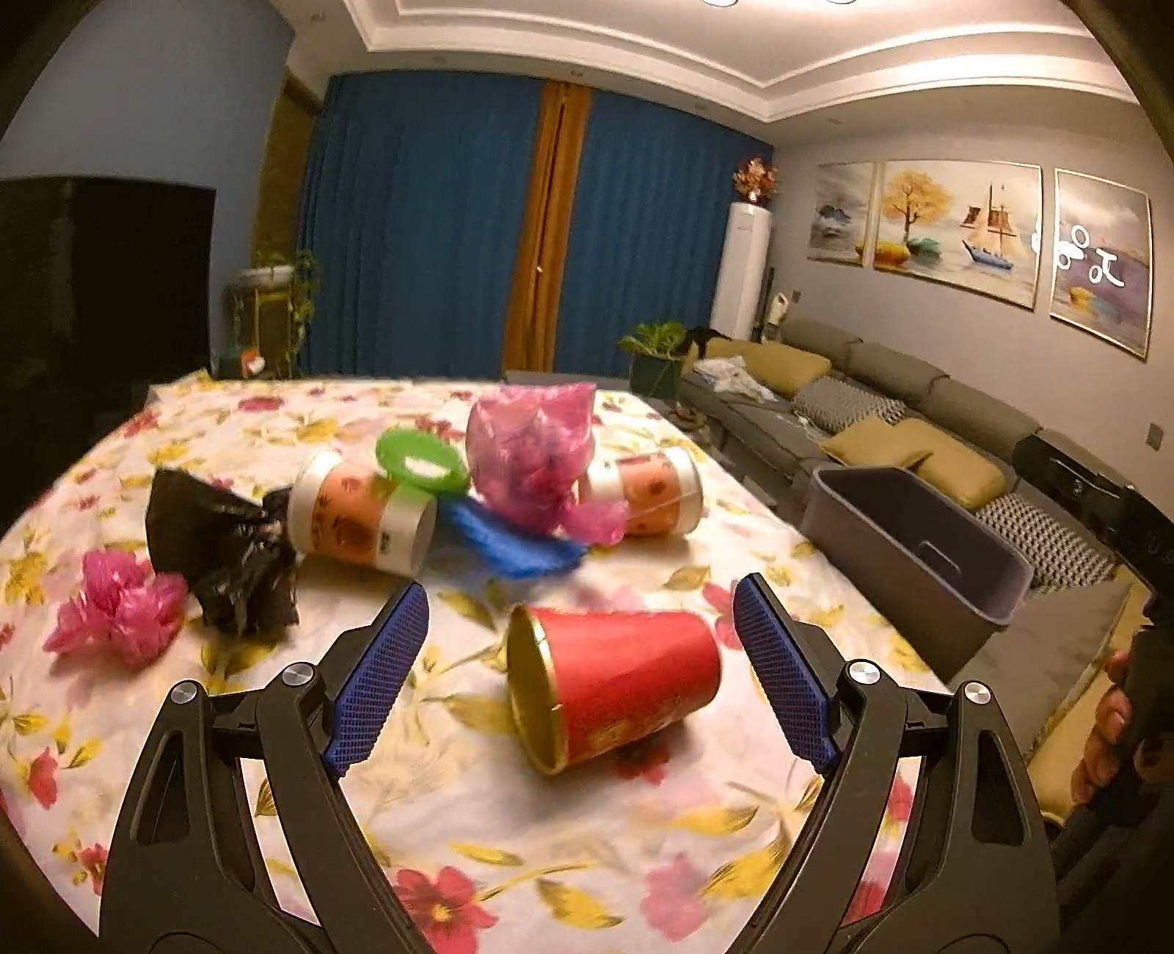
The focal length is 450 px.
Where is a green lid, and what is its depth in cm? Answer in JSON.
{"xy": [422, 459], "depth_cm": 23.9}
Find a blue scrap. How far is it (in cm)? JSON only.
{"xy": [506, 543], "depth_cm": 26.2}
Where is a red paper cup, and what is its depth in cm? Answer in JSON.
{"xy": [624, 679], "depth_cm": 14.4}
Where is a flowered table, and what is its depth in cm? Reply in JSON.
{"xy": [455, 829], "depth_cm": 12.2}
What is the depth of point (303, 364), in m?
2.74
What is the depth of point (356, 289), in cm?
265.4
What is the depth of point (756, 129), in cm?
256.3
